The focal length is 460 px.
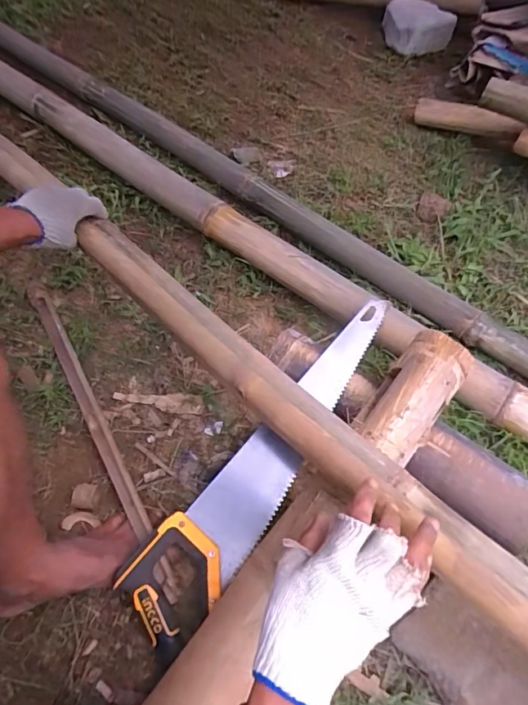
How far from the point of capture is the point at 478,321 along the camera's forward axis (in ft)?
2.650

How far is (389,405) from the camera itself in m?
0.579

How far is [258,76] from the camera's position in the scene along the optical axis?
1342 millimetres

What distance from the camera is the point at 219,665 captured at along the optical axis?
50.0 centimetres

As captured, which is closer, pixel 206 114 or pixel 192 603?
pixel 192 603

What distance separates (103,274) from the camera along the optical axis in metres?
0.959

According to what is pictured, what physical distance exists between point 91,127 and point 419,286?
32.52 inches

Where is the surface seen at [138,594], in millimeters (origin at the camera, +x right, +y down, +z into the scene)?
(-159, 307, 586)

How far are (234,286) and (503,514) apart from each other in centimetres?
60.3

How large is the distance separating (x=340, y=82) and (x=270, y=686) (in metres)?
1.432

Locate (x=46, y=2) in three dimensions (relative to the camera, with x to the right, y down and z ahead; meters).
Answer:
(-0.723, -1.164, 1.536)

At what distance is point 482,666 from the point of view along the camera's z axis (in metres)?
0.511

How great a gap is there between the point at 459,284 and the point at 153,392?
0.616 m

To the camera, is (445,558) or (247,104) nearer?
(445,558)

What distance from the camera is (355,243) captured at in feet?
2.996

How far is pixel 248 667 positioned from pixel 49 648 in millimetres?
285

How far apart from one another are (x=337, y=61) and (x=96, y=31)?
0.787m

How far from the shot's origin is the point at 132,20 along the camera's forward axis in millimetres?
1505

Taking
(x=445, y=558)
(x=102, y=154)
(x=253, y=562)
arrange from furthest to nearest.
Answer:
(x=102, y=154) → (x=253, y=562) → (x=445, y=558)

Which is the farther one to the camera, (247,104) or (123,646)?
(247,104)

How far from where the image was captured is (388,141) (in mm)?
1164

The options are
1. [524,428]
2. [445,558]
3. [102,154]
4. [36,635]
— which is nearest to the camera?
[445,558]

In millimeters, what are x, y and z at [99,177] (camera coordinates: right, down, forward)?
(-381, -406, 1067)
